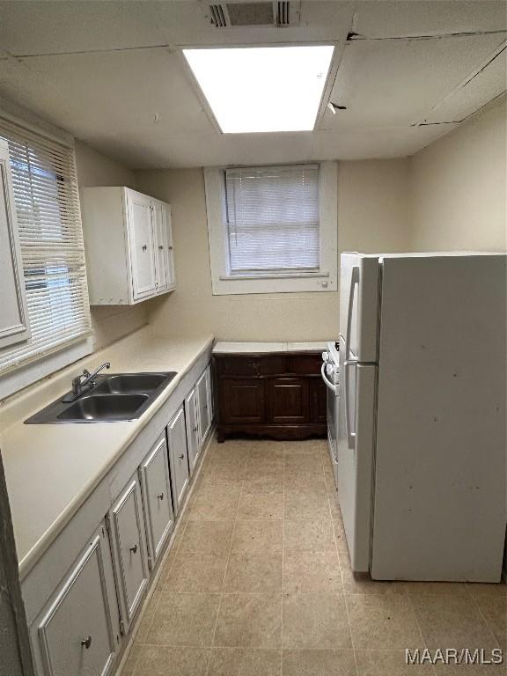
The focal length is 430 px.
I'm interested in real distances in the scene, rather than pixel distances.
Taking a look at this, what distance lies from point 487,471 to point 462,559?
487 millimetres

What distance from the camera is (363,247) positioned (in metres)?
3.94

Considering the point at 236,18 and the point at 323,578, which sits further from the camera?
the point at 323,578

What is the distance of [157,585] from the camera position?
222 centimetres

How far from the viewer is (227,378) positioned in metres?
3.75

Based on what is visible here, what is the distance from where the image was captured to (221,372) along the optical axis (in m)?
3.75

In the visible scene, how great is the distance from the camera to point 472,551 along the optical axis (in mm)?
2150

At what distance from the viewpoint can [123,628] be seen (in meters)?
1.77

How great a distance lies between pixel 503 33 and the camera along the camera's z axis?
5.24 feet

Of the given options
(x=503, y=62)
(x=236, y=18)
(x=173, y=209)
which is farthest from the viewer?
(x=173, y=209)

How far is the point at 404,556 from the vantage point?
2.18m

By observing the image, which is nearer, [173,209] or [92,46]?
[92,46]

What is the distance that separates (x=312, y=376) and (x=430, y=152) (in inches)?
78.6

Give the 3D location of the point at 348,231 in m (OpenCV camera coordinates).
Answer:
(0.86, -0.97, 3.91)

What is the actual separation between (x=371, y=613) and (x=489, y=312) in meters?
1.51

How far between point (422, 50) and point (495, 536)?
2.24 meters

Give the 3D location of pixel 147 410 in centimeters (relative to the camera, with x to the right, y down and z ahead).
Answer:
(-53, 36, 212)

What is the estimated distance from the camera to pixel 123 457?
183 cm

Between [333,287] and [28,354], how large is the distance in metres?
2.67

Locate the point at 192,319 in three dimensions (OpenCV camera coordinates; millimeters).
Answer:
(-588, -173, 4109)

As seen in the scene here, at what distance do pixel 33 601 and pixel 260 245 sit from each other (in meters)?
3.31

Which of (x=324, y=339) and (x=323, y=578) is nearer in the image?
(x=323, y=578)

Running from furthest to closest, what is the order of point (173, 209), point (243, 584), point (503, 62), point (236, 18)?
point (173, 209)
point (243, 584)
point (503, 62)
point (236, 18)
